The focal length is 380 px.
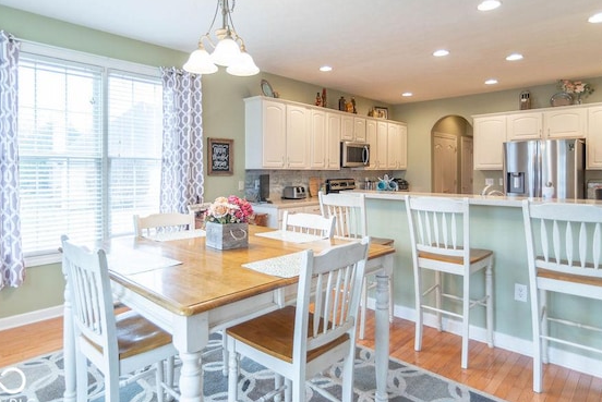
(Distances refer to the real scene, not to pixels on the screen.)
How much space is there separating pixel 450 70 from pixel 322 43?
1993 mm

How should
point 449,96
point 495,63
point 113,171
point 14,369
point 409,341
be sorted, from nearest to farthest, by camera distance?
point 14,369 < point 409,341 < point 113,171 < point 495,63 < point 449,96

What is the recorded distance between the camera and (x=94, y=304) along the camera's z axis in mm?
1408

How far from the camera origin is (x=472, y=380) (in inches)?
92.8

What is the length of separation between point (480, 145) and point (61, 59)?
18.5ft

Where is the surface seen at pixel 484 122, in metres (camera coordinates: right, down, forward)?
(2.82, -1.21, 5.93)

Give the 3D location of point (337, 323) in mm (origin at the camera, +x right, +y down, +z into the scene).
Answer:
(160, 544, 1700)

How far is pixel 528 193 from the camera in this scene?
5.19 meters

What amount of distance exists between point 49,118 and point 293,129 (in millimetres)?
2765

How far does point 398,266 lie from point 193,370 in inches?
98.2

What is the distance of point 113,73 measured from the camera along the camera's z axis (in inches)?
139

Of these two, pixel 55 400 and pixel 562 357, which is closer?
pixel 55 400

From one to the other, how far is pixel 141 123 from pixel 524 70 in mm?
4672

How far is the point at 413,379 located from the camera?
7.70 feet

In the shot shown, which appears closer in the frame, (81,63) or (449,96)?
(81,63)

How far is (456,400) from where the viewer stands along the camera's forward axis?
214 centimetres

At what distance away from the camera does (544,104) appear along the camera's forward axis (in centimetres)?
568

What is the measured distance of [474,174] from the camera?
6438 mm

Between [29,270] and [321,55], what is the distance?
3551mm

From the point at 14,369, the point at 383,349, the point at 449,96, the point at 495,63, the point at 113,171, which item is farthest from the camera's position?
the point at 449,96

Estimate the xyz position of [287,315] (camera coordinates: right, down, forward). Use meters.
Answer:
(-0.07, 0.55, 1.81)

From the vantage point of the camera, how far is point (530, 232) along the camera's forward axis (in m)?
2.20

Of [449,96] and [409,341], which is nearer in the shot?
[409,341]
